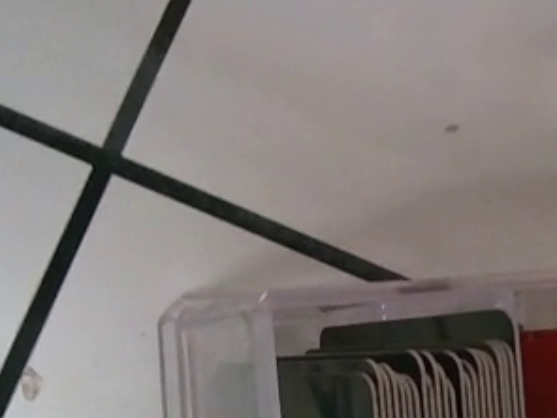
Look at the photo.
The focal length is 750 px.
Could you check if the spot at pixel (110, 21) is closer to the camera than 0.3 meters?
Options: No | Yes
Yes
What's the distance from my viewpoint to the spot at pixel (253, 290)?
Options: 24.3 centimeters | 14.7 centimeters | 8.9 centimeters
14.7 centimeters
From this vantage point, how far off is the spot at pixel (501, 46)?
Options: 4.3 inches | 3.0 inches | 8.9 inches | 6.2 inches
6.2 inches
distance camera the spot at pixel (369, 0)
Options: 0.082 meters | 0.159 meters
0.159 meters
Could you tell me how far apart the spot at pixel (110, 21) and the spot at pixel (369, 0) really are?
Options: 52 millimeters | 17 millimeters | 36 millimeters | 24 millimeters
52 millimeters
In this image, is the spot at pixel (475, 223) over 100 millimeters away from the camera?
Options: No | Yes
Yes
